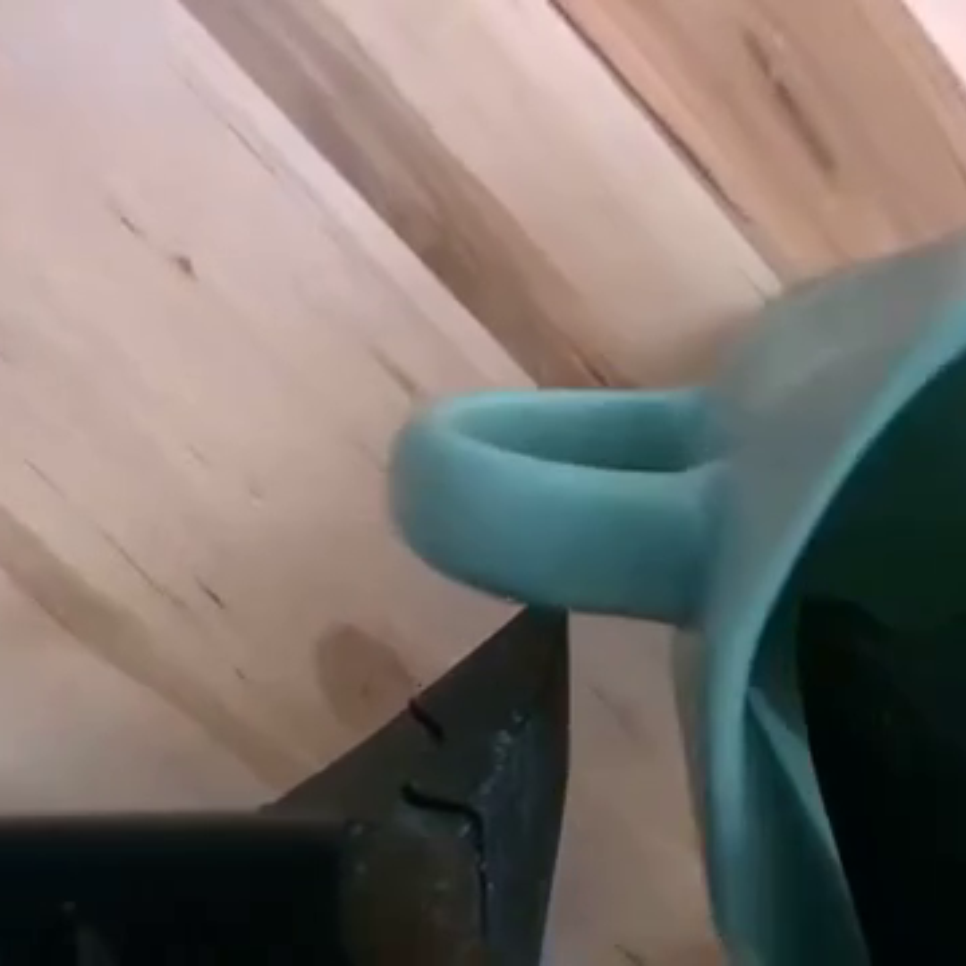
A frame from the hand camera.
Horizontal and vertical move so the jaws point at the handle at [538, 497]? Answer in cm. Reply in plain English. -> Approximately 1.7 centimetres left and 2.5 centimetres up.
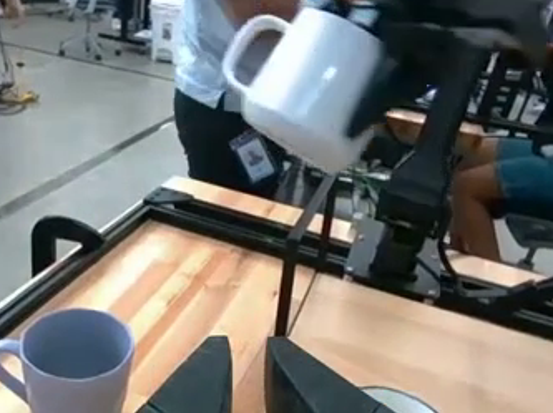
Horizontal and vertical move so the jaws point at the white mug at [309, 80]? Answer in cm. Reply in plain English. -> Approximately 6.3 centimetres right and 5.1 centimetres up.
